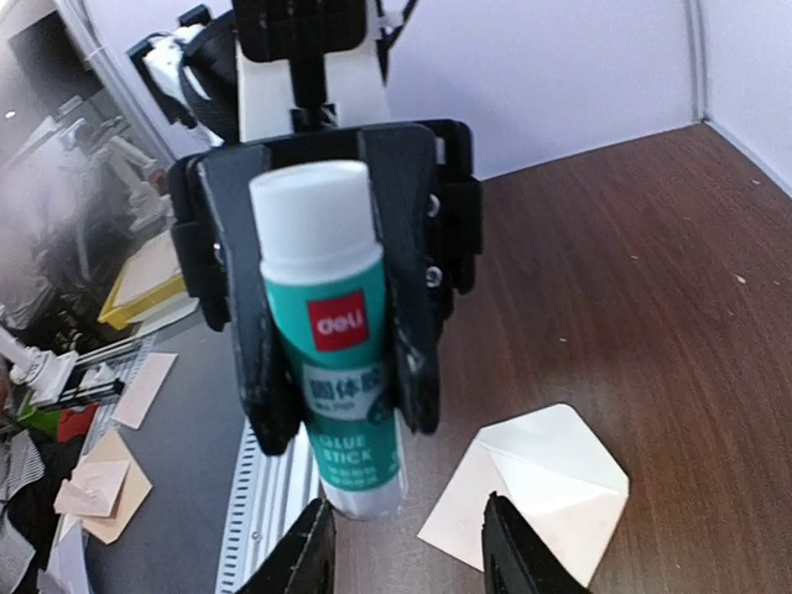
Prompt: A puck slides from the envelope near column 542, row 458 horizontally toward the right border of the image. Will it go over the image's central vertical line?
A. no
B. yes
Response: A. no

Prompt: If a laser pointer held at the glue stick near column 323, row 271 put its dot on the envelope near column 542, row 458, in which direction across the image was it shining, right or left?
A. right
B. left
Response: A. right

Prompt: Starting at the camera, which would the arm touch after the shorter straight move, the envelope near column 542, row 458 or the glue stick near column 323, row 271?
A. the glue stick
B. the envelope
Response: A. the glue stick

